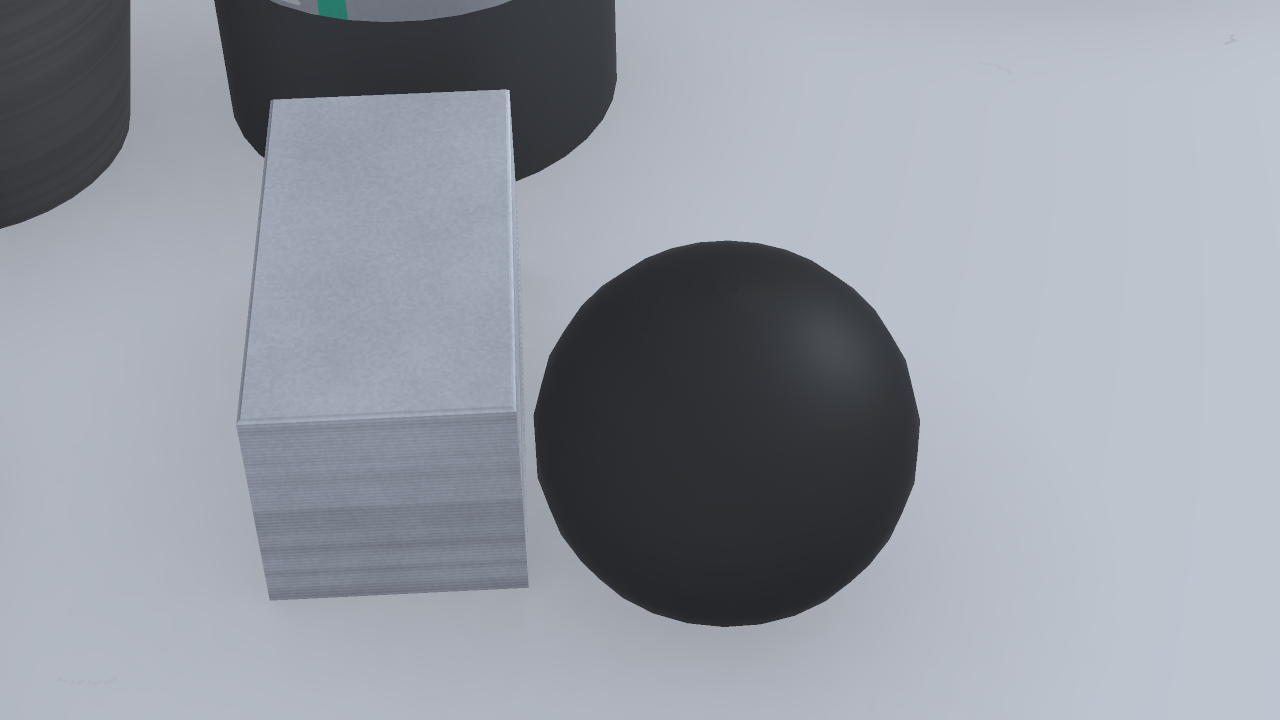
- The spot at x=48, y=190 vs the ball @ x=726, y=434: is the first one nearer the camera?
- No.
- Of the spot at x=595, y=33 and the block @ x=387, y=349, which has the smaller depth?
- The block @ x=387, y=349.
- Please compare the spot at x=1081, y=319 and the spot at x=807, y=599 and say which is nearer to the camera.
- The spot at x=807, y=599.
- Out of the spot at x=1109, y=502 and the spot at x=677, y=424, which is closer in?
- The spot at x=677, y=424.
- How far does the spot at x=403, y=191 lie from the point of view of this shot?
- Roughly 35.9 centimetres.
